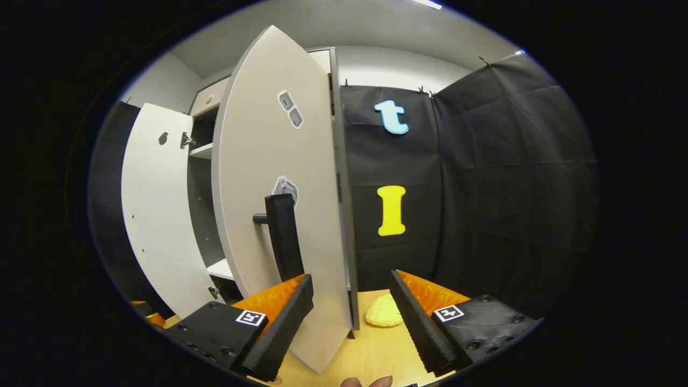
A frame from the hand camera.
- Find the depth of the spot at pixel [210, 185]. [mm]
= 489
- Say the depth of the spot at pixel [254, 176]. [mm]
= 139
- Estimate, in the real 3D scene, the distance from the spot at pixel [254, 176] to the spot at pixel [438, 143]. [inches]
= 47
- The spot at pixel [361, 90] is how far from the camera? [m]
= 0.93
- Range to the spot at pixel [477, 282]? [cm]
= 65
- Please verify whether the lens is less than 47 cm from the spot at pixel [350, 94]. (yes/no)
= no
